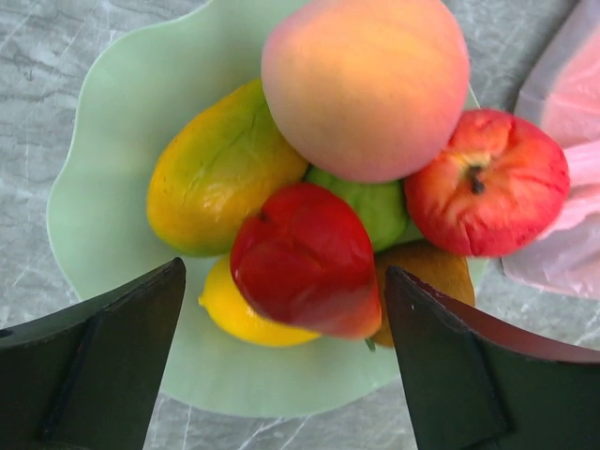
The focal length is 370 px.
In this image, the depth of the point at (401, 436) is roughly 12.8 inches.
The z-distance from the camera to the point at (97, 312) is 3.5 inches.
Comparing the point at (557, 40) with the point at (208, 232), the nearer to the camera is the point at (208, 232).
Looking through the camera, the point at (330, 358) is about 8.9 inches away.
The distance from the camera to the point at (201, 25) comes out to 5.9 inches.
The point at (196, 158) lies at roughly 6.4 inches from the camera.
